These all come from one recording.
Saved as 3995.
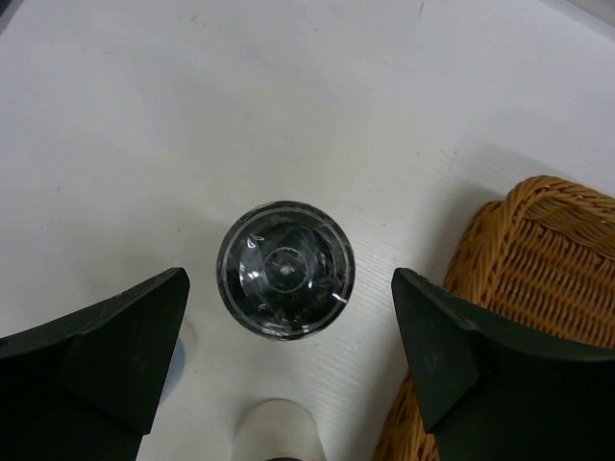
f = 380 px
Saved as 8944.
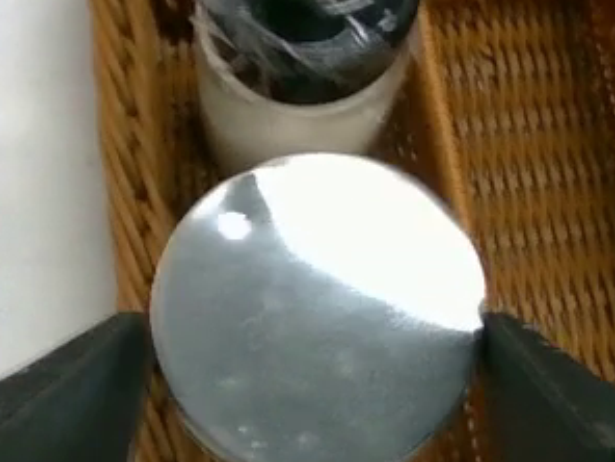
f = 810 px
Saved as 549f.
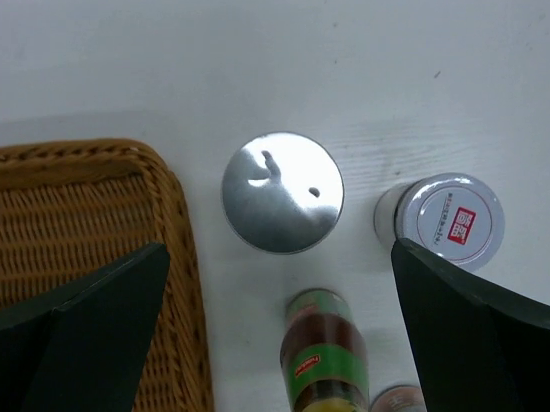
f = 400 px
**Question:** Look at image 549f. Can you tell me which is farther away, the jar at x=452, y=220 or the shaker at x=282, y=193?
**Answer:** jar

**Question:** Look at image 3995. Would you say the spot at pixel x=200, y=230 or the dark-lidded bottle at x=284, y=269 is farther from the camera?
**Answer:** spot at pixel x=200, y=230

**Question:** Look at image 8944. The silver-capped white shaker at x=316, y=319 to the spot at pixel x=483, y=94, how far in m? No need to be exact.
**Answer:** 0.21

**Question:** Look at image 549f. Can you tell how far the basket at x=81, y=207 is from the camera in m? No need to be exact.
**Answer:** 0.33

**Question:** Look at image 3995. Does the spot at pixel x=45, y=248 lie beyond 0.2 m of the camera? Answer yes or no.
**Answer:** yes

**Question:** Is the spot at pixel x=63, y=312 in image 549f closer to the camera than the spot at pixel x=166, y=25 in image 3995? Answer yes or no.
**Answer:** yes

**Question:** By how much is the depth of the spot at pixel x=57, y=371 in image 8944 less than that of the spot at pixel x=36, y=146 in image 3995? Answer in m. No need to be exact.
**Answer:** 0.18

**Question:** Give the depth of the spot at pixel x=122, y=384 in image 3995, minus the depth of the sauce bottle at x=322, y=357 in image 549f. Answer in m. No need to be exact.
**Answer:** -0.09

